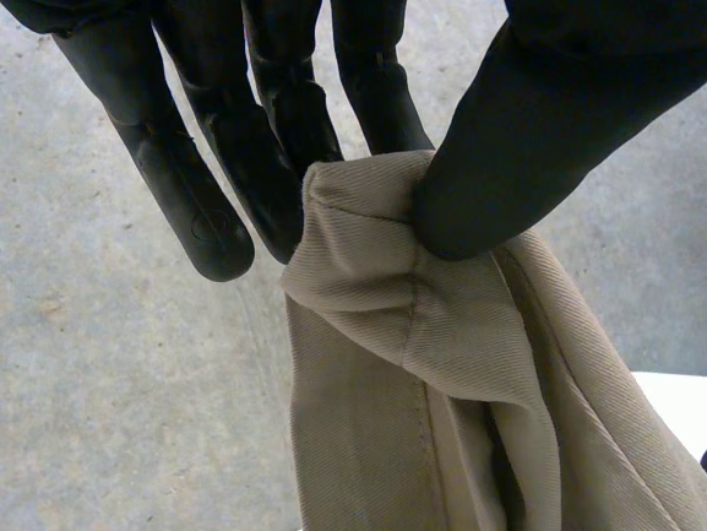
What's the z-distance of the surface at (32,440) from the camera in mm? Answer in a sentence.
From the viewpoint of this photo, the surface at (32,440) is 595 mm away.

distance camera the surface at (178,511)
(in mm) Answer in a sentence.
Measured from the camera, the surface at (178,511) is 640 mm away.

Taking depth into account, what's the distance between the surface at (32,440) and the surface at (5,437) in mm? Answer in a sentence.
The direct distance between the surface at (32,440) and the surface at (5,437) works out to 30 mm.

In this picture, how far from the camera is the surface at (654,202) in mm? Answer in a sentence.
Judging by eye, the surface at (654,202) is 1040 mm from the camera.

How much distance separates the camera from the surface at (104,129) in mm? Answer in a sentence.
The distance between the camera and the surface at (104,129) comes out to 674 mm.

